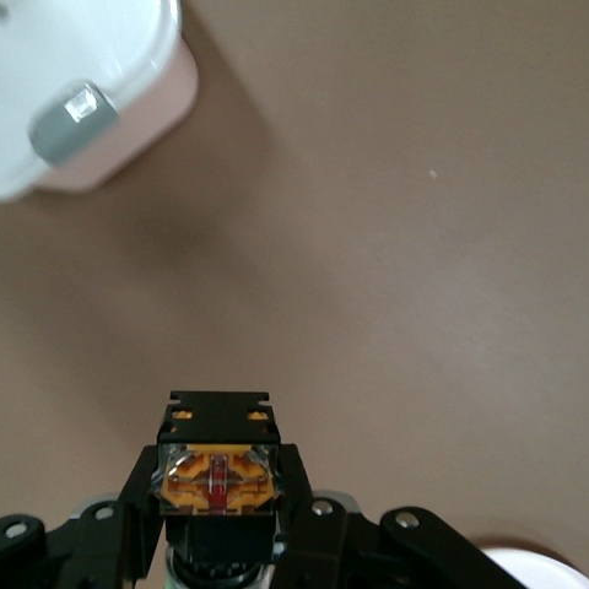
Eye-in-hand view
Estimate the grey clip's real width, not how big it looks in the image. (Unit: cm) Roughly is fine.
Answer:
around 4 cm
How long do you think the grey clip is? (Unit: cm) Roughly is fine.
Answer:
around 7 cm
